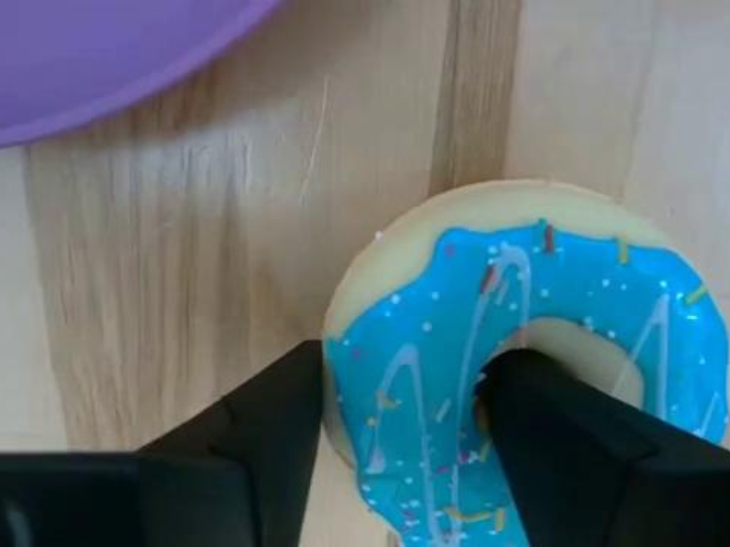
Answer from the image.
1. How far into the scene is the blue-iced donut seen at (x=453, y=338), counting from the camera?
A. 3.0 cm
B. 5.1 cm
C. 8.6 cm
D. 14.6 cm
C. 8.6 cm
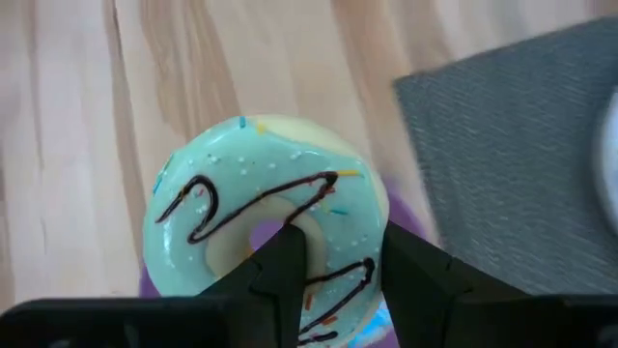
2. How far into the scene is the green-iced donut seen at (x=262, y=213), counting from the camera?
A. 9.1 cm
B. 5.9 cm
A. 9.1 cm
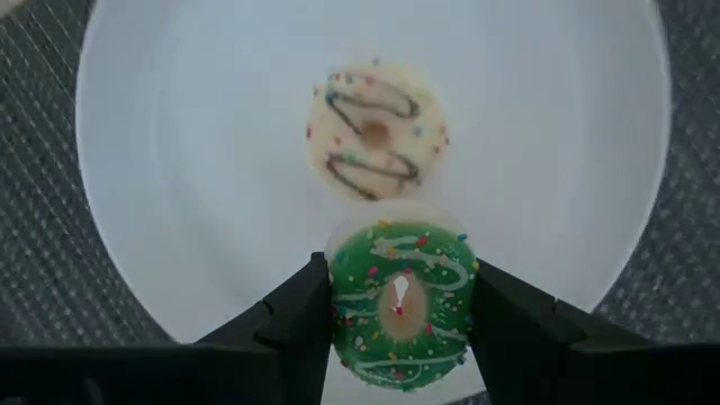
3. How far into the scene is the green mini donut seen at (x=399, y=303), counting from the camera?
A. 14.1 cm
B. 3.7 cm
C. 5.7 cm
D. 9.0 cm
D. 9.0 cm
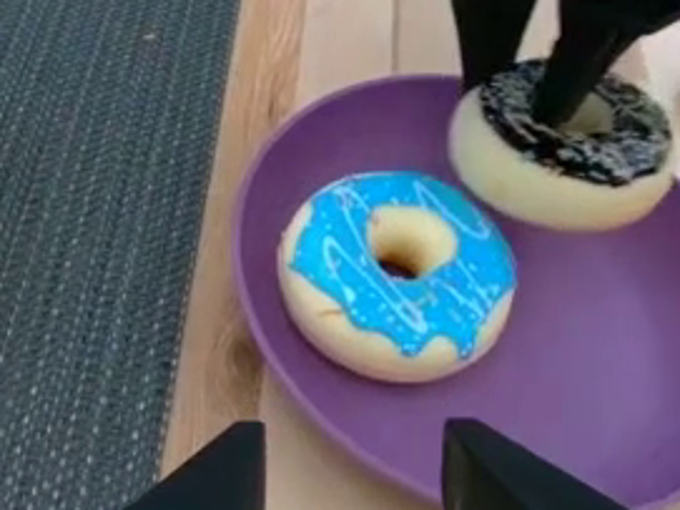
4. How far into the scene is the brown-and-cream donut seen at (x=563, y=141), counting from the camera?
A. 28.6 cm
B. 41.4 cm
A. 28.6 cm
